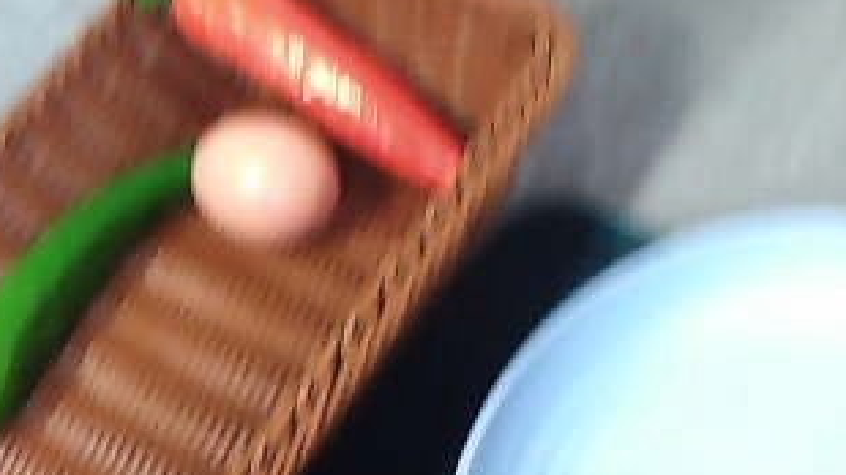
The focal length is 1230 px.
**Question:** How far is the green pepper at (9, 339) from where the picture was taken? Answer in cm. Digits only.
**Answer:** 42.0

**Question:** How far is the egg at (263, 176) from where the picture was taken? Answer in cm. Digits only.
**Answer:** 42.9

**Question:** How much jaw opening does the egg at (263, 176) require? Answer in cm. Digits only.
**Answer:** 5.2

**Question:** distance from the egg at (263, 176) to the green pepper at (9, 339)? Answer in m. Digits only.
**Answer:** 0.102

